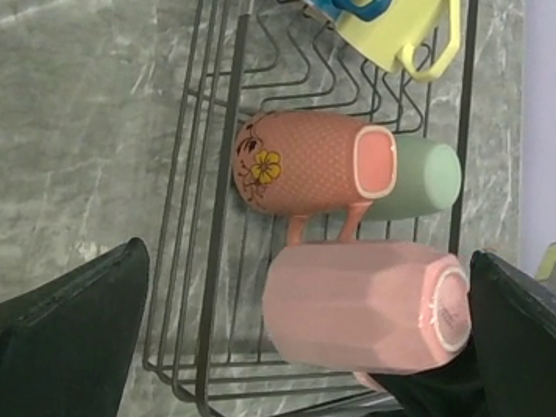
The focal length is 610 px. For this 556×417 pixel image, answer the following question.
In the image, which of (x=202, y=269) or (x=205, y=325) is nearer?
(x=205, y=325)

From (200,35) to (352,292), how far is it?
0.788ft

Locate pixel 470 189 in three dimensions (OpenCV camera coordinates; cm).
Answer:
(24.3, -2.4, 75.1)

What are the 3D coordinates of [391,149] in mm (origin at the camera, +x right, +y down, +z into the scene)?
(80, -42, 422)

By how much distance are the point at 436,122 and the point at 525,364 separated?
24.46 inches

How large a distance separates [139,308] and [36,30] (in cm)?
29.6

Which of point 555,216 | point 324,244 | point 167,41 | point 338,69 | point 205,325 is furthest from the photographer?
point 555,216

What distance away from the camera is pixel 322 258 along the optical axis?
1.229 feet

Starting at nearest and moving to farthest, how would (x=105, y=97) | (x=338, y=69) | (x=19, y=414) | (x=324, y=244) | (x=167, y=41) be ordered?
(x=19, y=414) → (x=324, y=244) → (x=105, y=97) → (x=167, y=41) → (x=338, y=69)

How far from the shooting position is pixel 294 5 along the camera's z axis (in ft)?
1.747

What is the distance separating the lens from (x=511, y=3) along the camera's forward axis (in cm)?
82.3

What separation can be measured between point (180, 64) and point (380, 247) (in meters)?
0.209

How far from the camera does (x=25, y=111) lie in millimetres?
383

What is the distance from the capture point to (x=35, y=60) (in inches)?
15.22

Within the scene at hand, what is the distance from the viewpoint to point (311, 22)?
54.8 centimetres

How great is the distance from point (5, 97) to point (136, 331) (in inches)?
10.99

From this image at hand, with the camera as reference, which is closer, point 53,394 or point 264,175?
point 53,394

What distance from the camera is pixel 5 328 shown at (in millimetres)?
96

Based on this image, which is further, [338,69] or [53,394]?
[338,69]

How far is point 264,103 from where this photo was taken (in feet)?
1.685

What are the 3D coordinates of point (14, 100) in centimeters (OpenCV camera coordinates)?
(-15.7, -6.5, 37.9)

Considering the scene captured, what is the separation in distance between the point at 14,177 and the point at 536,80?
2.556ft

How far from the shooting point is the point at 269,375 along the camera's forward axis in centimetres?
52.5
